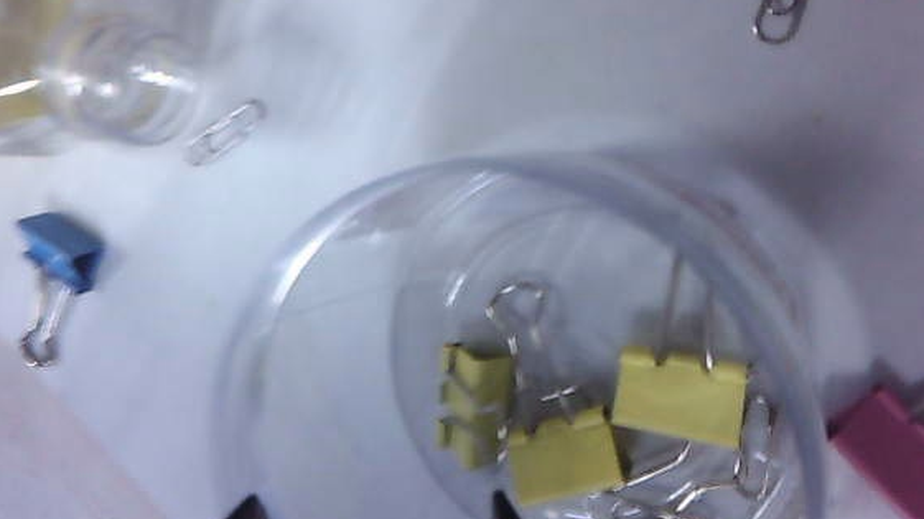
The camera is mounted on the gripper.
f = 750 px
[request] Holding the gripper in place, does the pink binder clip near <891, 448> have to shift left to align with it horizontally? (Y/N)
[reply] Y
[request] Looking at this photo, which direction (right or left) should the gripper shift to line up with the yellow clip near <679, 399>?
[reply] Right
